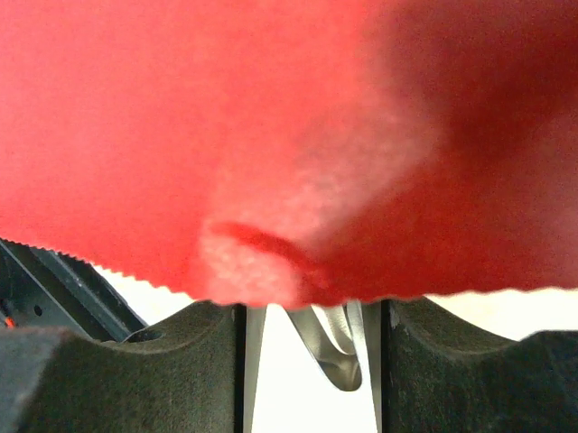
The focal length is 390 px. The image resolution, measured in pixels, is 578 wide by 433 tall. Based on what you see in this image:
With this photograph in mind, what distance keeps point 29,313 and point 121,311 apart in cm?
5.2

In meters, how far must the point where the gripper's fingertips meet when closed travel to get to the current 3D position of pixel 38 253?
0.159

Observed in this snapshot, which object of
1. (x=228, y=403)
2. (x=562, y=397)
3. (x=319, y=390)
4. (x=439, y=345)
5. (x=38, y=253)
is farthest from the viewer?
(x=38, y=253)

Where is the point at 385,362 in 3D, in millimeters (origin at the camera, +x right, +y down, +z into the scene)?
(24, 37, 96)

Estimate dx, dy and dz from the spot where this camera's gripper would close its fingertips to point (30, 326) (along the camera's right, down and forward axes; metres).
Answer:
(-0.150, 0.041, 0.070)

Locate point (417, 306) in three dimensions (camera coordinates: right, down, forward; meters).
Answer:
(0.032, 0.022, 0.094)

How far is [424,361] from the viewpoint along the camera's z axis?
6.1 centimetres

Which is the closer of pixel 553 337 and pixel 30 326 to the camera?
pixel 553 337

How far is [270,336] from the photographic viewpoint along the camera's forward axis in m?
0.175

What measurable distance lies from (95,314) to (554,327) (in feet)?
0.694

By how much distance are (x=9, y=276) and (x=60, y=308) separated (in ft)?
0.113

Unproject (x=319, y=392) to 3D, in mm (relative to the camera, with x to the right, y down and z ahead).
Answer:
(14, 79, 172)

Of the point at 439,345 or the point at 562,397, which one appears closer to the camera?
the point at 562,397

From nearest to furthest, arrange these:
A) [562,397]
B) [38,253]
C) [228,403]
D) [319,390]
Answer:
[562,397] → [228,403] → [319,390] → [38,253]

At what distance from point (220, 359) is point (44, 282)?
17.5cm

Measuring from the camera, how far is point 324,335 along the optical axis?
0.154 meters

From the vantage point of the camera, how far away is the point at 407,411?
2.85 inches

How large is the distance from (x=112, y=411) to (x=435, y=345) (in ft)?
0.158

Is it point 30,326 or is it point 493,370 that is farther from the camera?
point 30,326

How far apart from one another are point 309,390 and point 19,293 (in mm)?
162

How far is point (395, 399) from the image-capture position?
84mm

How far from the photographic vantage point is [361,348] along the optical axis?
15.0cm

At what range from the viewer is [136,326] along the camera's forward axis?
206mm

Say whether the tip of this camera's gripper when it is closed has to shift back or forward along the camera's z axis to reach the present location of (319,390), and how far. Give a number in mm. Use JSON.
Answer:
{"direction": "forward", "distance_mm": 22}

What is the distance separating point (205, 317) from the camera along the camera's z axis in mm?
89

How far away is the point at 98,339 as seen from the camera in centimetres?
20.6
